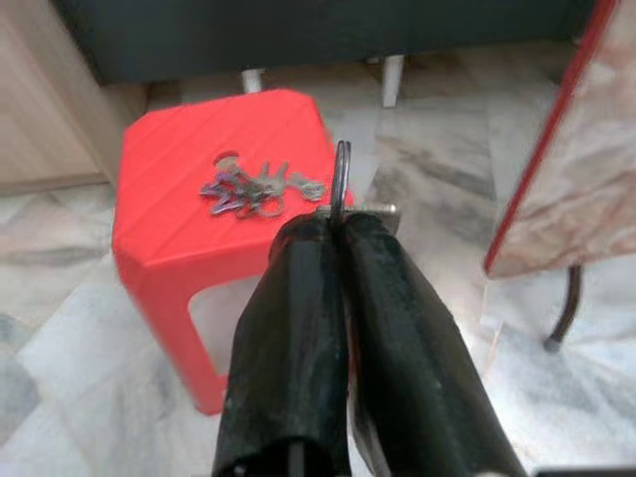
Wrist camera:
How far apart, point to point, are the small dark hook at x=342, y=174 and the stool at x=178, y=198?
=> 38.5 cm.
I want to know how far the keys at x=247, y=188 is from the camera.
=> 43.5 cm.
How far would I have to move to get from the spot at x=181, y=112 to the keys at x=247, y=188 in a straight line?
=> 19.2 cm.
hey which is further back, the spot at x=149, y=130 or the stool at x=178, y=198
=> The spot at x=149, y=130.
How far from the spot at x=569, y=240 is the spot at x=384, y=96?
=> 79.9 cm.
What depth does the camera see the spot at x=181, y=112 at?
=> 54.3 cm.
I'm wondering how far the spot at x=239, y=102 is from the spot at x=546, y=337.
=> 72.0 cm.
